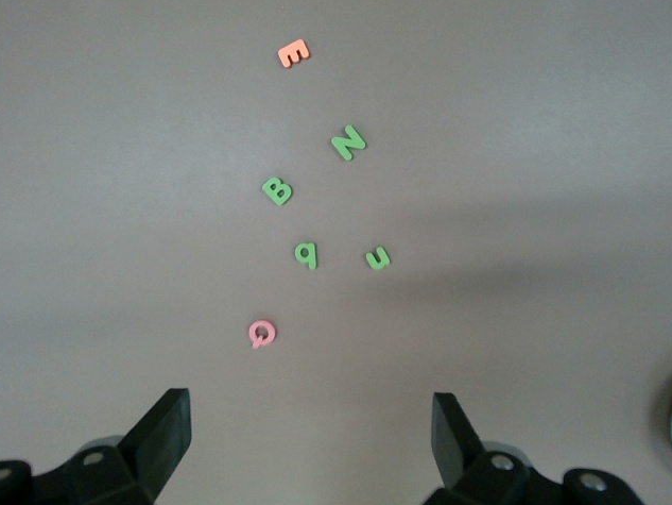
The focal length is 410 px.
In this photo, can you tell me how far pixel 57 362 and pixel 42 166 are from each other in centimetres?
25.2

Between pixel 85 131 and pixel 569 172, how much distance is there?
57.8 centimetres

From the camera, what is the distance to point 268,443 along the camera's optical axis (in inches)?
21.71

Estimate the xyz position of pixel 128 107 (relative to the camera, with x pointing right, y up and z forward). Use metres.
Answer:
(-0.243, 0.170, 0.482)

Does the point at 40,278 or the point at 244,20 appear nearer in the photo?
the point at 244,20

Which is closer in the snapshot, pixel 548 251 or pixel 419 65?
pixel 419 65

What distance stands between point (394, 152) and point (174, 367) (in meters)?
0.391

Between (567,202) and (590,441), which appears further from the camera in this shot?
(590,441)

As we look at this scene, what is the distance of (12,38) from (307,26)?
1.106 feet

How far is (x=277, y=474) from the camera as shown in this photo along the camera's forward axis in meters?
0.559

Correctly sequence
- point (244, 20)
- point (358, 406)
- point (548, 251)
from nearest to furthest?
point (244, 20), point (548, 251), point (358, 406)

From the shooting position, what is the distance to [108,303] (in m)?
0.523

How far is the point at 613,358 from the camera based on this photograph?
0.523 meters

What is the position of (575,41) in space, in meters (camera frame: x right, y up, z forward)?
(0.271, 0.237, 0.462)

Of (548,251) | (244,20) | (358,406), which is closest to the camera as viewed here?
(244,20)

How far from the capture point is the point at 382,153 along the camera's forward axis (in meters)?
0.487

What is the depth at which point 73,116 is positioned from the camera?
485 millimetres

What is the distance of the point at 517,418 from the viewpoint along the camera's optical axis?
1.766 ft

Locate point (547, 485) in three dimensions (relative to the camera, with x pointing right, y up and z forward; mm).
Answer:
(53, -59, 102)

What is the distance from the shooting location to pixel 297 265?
1.678 feet

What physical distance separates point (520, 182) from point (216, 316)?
0.409m

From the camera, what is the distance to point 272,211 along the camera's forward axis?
501mm

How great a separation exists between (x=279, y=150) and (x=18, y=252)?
354 millimetres
